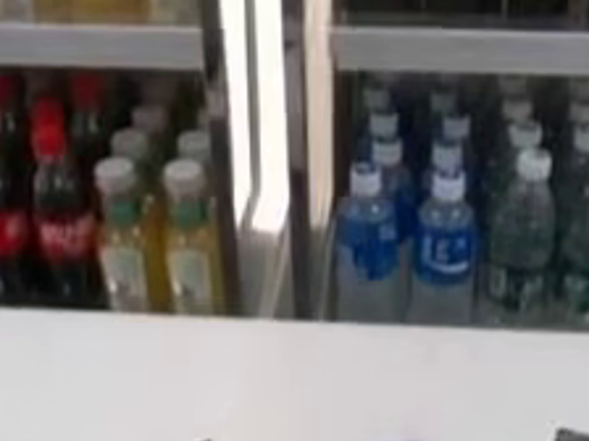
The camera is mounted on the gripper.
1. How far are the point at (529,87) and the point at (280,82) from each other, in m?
Roughly 0.369 metres.
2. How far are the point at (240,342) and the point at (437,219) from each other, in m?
Roughly 0.587 metres.
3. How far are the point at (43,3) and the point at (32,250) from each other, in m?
Roughly 0.266 metres.
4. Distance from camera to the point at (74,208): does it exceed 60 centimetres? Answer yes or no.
yes
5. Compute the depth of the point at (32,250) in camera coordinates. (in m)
That's 0.953 metres.
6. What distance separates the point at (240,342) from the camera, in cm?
Depth: 29.8 centimetres.
